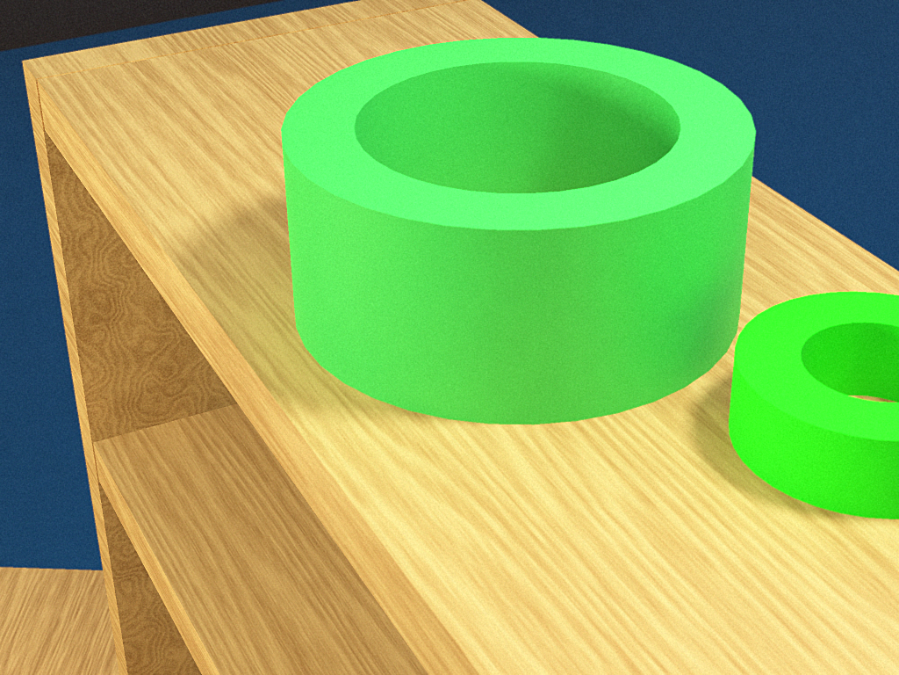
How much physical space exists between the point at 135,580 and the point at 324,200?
33.5cm

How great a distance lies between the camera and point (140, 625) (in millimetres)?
663

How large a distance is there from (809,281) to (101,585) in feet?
1.57

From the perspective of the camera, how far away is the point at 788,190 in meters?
2.77

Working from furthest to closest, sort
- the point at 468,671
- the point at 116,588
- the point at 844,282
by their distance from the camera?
1. the point at 116,588
2. the point at 844,282
3. the point at 468,671

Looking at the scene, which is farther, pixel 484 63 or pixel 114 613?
pixel 114 613

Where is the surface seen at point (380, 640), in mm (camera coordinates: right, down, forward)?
(-22, 95, 516)

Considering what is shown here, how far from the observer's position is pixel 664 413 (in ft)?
1.20

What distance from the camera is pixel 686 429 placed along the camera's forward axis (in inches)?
14.13

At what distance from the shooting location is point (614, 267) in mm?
345

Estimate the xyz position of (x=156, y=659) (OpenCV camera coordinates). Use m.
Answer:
(-0.120, 0.132, 0.675)

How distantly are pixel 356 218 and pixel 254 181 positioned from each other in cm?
12.7

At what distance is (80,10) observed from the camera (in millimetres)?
3426

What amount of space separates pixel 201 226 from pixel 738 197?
15.5cm

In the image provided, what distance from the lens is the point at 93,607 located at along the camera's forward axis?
0.78 metres

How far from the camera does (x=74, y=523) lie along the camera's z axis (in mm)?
2014

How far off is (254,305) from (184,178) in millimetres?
79

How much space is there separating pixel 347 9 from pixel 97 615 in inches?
13.23

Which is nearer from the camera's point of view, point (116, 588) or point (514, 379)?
point (514, 379)

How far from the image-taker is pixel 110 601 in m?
0.67

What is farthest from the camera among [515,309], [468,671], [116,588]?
[116,588]

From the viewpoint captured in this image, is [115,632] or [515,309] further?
[115,632]

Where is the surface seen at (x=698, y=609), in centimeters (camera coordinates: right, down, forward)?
(4.7, 5.1, 30.8)
